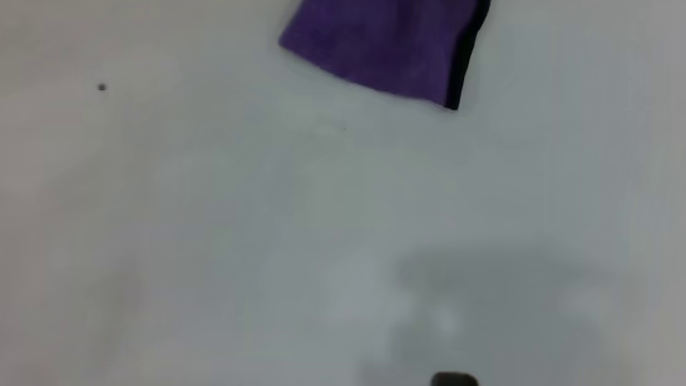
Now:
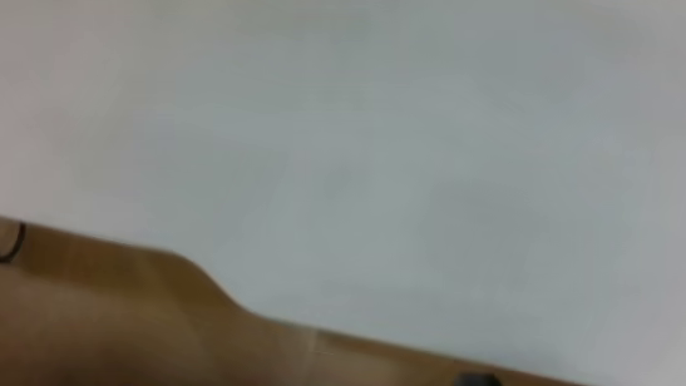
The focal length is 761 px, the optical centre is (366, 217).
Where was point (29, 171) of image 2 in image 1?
out of view
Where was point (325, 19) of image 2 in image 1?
[282, 246]
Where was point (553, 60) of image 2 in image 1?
[503, 265]
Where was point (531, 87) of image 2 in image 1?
[485, 293]
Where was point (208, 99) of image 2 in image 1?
[180, 339]
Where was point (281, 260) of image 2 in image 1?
out of view
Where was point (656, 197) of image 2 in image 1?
out of view
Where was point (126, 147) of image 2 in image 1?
out of view
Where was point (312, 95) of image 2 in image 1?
[279, 324]
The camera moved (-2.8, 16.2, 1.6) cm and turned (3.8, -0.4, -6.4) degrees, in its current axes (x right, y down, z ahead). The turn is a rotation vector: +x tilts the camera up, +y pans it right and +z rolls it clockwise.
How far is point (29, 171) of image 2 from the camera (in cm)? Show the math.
Same point in image 1: out of view, so can't triangulate
Depth ~ 44.3 cm
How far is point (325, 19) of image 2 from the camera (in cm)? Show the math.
Same point in image 1: (282, 246)
Lens distortion: small
Without the rotation = (282, 246) rotated by (-3.8, 0.4, 6.4) degrees = (281, 287)
Disparity in y = 287 - 19 = 268 px
Pixels from centre = 287 - 217 = 70 px
Depth = (focal length * move down - pixels from centre * move ahead) / disparity = (761 * 16.2 - 70 * 1.6) / 268 = (12328.2 - 112) / 268 = 12216.2 / 268 = 45.6 cm
